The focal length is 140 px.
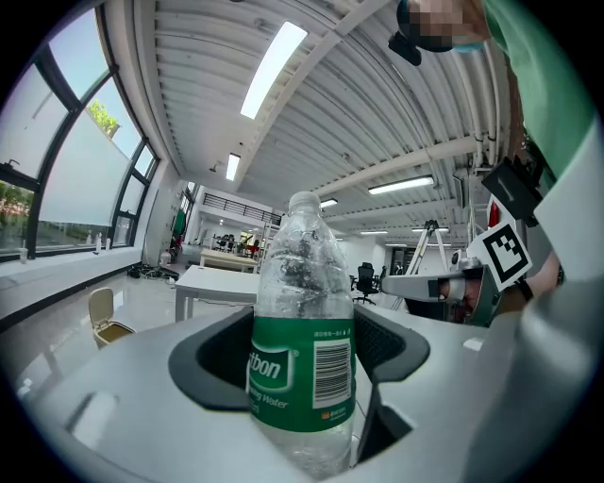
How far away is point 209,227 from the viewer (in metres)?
5.02

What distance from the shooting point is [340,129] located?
1627mm

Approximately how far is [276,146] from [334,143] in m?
1.01

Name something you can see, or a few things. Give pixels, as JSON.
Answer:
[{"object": "bottle", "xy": [303, 310]}]

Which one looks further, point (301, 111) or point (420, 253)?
point (420, 253)

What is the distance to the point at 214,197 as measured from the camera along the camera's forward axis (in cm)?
465.9

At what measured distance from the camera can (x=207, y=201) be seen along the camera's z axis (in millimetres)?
4565

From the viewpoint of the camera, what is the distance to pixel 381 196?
319.8cm

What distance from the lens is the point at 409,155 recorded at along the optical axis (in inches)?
65.28

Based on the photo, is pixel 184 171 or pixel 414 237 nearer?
pixel 184 171

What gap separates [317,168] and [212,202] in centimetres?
404.5

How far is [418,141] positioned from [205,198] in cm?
597.1

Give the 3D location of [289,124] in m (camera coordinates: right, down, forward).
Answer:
(-0.154, -1.640, 1.686)

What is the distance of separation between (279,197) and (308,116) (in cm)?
322.5

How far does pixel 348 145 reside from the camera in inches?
74.56

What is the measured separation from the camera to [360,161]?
219.8cm

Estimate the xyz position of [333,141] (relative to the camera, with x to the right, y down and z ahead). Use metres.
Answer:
(0.506, -1.490, 1.886)

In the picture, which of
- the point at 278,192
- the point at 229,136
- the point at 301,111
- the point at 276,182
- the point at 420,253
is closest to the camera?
the point at 301,111
